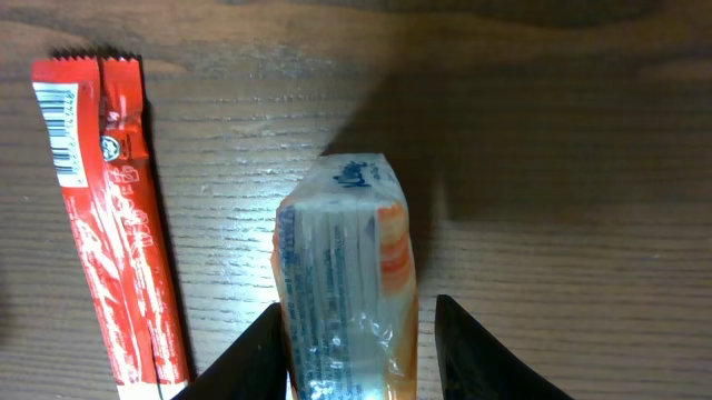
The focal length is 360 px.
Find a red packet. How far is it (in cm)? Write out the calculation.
Position in the image: (82, 85)
Edges: (74, 234), (159, 221)
Span in pixels = √((159 - 74)² + (234 - 221)²) = 86 px
True span ≈ 2.8 cm
Depth = focal length × true span / span in pixels = 360 × 2.8 / 86 = 11.7 cm
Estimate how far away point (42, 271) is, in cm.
14.3
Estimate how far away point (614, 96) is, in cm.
10.5
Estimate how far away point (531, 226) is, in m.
0.12
